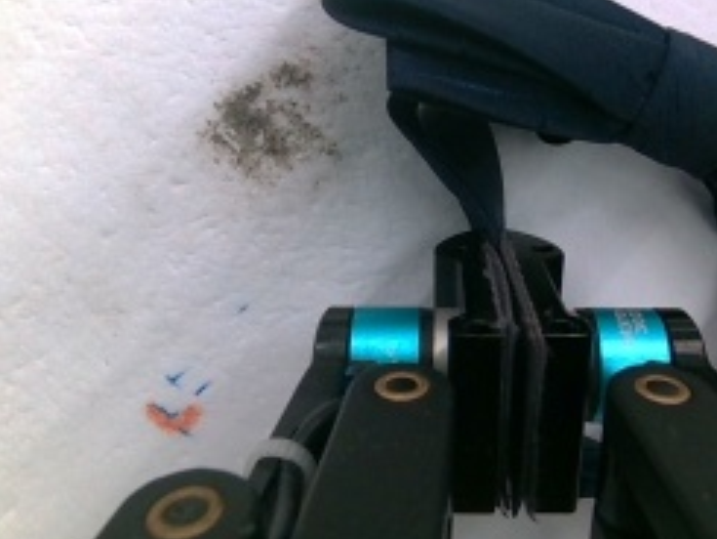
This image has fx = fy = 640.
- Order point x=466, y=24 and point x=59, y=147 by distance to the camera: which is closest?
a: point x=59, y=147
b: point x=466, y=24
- b
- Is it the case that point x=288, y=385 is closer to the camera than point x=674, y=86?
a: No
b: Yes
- a
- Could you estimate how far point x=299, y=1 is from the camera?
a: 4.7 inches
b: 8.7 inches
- a
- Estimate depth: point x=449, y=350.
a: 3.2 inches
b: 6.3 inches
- a
